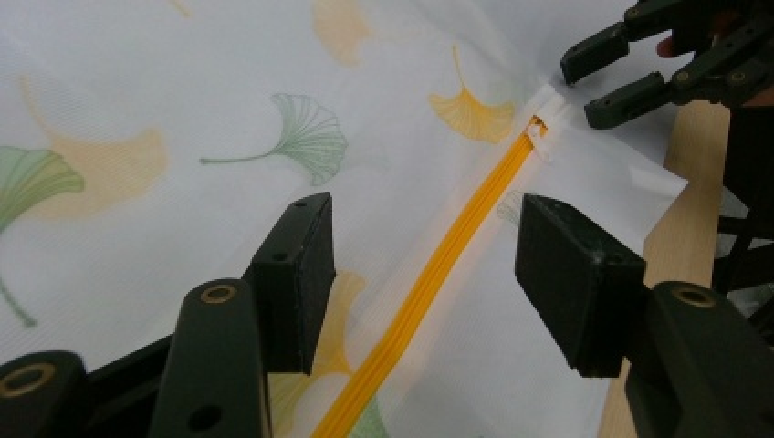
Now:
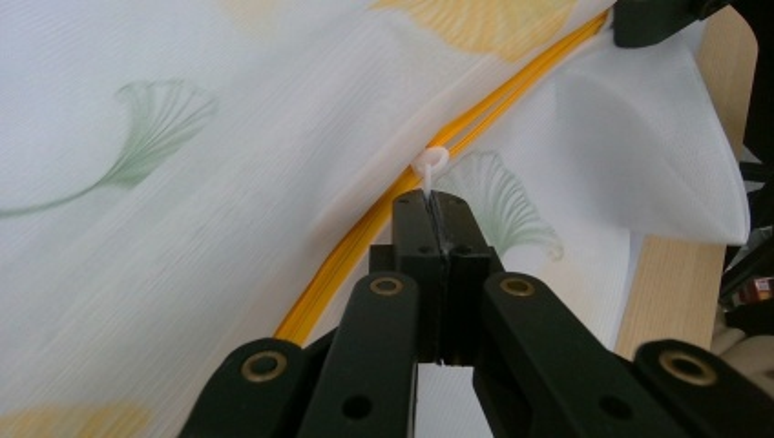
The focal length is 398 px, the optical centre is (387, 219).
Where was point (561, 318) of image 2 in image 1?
on the gripper
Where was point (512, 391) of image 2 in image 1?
on the gripper
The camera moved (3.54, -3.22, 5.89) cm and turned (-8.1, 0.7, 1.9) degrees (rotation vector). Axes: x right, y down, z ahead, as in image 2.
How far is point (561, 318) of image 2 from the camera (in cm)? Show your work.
In image 1: it moves with the camera, so can't triangulate
Depth ~ 6.3 cm
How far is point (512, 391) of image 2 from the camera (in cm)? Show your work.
In image 1: it moves with the camera, so can't triangulate
Depth ~ 6.6 cm
